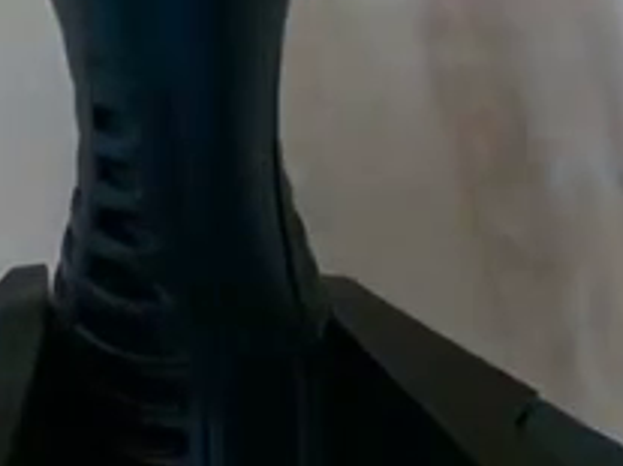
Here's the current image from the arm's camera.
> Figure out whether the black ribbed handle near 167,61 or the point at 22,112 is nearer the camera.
black ribbed handle near 167,61
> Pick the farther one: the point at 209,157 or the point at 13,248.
point at 13,248
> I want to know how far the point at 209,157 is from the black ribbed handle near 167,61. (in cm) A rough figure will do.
1
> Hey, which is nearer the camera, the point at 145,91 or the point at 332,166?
point at 145,91
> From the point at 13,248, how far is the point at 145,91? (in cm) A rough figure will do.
6
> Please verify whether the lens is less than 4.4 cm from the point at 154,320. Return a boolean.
False
